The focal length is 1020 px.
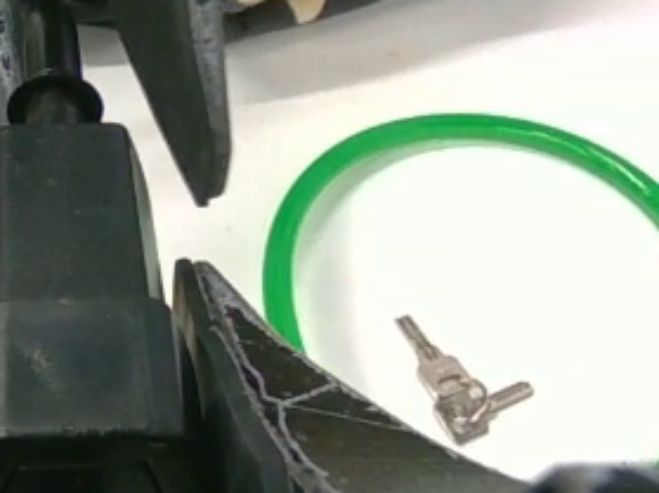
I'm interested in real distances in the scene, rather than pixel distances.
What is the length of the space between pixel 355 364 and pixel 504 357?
59mm

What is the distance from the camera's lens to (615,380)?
1.452 feet

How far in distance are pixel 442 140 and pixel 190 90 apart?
1.132 feet

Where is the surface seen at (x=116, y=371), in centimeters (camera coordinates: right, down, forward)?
(-2.0, 1.2, 9.5)

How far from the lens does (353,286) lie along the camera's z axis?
45.6 centimetres

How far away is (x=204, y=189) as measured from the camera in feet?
0.579

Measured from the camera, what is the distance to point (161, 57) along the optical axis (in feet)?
0.594

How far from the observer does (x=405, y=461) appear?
0.270 ft

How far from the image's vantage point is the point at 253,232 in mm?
466

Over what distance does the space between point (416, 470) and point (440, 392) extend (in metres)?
0.351

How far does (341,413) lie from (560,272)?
38.8 centimetres

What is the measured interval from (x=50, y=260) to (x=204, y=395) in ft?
0.076

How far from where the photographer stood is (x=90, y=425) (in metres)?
0.089

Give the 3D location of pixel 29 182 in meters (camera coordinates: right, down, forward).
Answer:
(-0.036, -0.007, 0.118)

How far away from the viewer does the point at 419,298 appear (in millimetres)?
456

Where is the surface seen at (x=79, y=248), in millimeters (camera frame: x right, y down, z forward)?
(-28, 0, 111)

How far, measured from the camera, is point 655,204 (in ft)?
1.605

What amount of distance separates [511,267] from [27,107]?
34.0 centimetres
